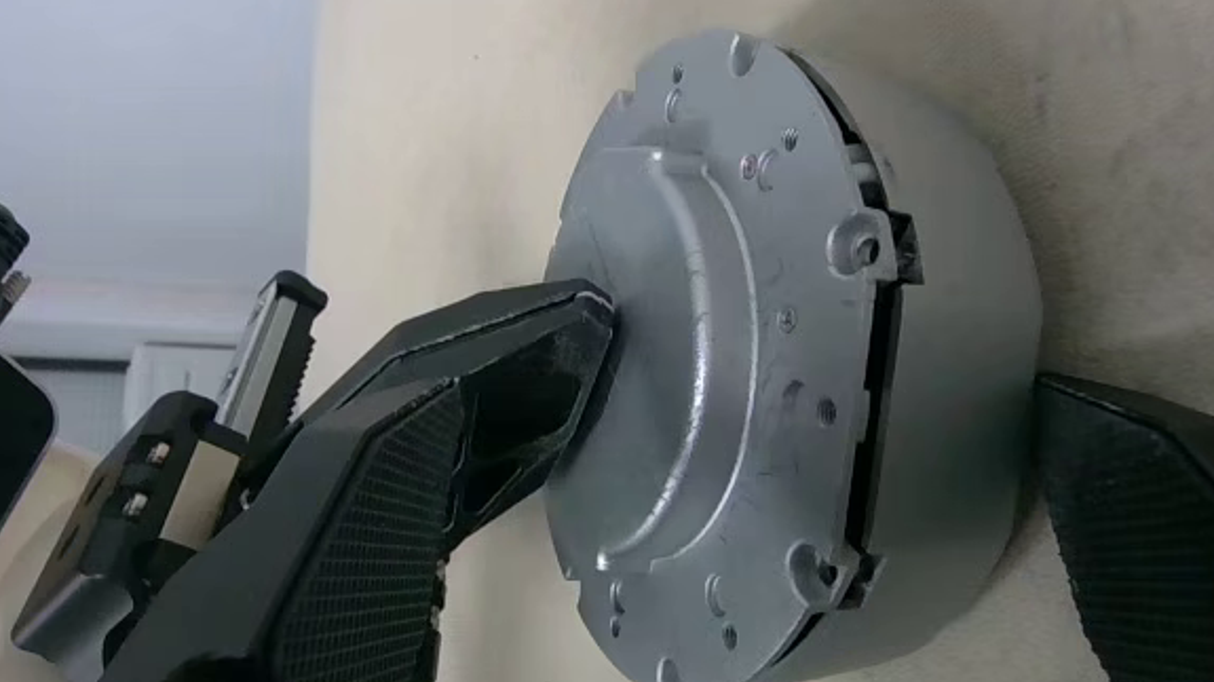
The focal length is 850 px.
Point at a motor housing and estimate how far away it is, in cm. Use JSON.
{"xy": [938, 332], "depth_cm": 8.3}
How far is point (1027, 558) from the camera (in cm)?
9.8
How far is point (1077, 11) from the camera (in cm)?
9.8
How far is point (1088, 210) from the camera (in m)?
0.096
